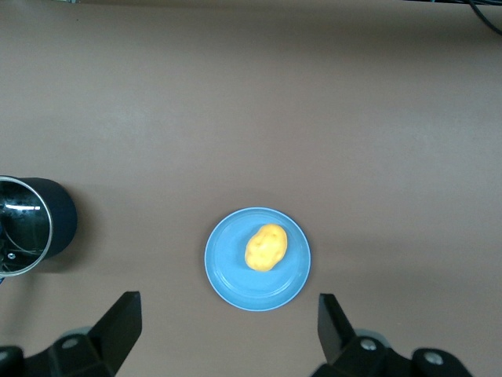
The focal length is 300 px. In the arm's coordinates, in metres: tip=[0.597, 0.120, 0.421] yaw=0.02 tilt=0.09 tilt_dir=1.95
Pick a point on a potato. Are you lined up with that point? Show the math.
Potato: pixel (267, 247)
Where the gripper would land: (252, 213)
Offset right in the picture ≈ 0.026 m
Offset up in the picture ≈ -0.056 m
Picture right, in the arm's axes = (cos(yaw), sin(yaw)) = (cos(0.02), sin(0.02)) = (1.000, 0.020)
Picture up, in the arm's axes = (-sin(yaw), cos(yaw)) = (-0.020, 1.000)
Move = offset right · picture right + offset up · picture up = 0.026 · (1.000, 0.020) + (-0.056) · (-0.020, 1.000) = (0.027, -0.055) m
Goal = tip + move = (0.597, 0.120) + (0.027, -0.055) = (0.624, 0.065) m
Length of the move = √(0.027² + (-0.055)²) = 0.061 m
Lined up (within 0.02 m)? 0.061 ≥ 0.02, so no
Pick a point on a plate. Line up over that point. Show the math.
Plate: pixel (235, 283)
Where the gripper would land: (252, 213)
Offset right in the picture ≈ -0.035 m
Offset up in the picture ≈ -0.135 m
Picture right, in the arm's axes = (cos(yaw), sin(yaw)) = (cos(0.02), sin(0.02)) = (1.000, 0.020)
Picture up, in the arm's axes = (-sin(yaw), cos(yaw)) = (-0.020, 1.000)
Move = offset right · picture right + offset up · picture up = -0.035 · (1.000, 0.020) + (-0.135) · (-0.020, 1.000) = (-0.032, -0.136) m
Goal = tip + move = (0.597, 0.120) + (-0.032, -0.136) = (0.565, -0.016) m
Length of the move = √((-0.032)² + (-0.136)²) = 0.140 m
Lined up before moving (within 0.02 m)? 0.140 ≥ 0.02, so no
